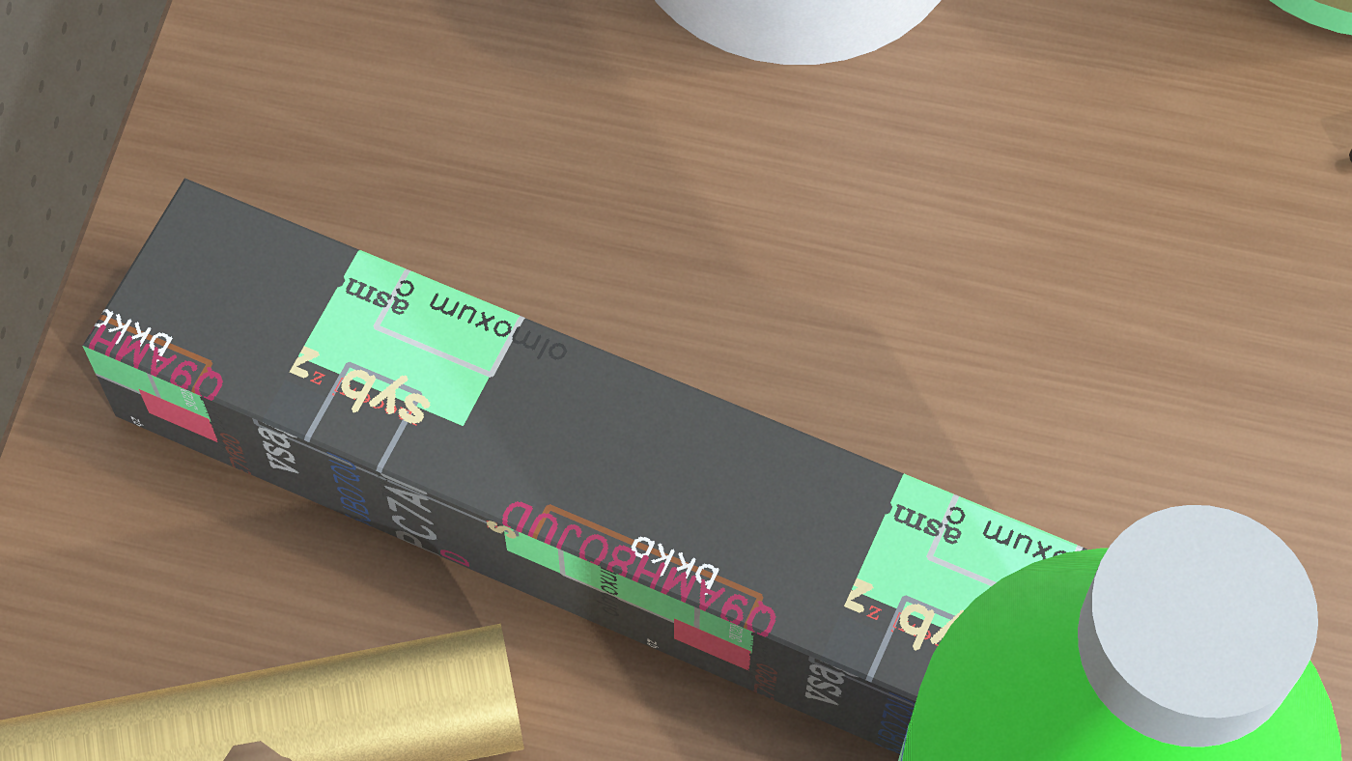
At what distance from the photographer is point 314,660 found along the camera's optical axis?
536 mm

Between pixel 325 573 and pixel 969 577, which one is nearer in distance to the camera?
pixel 969 577

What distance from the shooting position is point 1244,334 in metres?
0.59

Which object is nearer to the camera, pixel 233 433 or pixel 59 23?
pixel 233 433

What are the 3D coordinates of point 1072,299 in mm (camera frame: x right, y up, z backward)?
(91, 19, -594)

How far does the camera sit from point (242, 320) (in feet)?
1.80

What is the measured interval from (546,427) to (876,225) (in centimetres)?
10.8

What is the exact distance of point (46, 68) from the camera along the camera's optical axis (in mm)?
863

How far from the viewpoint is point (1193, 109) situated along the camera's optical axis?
2.019 feet

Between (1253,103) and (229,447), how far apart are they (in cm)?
25.5

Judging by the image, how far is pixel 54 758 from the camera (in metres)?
0.52

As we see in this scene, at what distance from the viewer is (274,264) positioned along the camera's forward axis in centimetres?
55.4

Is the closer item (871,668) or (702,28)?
(871,668)

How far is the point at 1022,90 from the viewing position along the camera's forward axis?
617 millimetres

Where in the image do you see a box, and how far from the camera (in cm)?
(549, 463), 53.4 cm

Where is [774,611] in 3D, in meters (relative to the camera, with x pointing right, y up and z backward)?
(0.020, -0.047, -0.521)

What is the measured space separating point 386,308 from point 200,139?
9.0 centimetres

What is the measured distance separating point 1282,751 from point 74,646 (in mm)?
287
